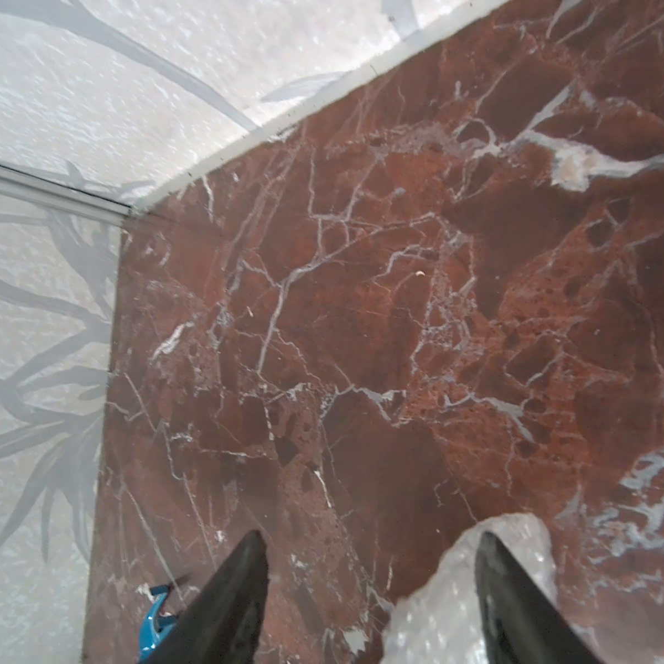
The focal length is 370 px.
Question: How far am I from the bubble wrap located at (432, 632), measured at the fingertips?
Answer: Around 156 mm, I'd say.

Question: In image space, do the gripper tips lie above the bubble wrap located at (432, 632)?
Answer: Yes.

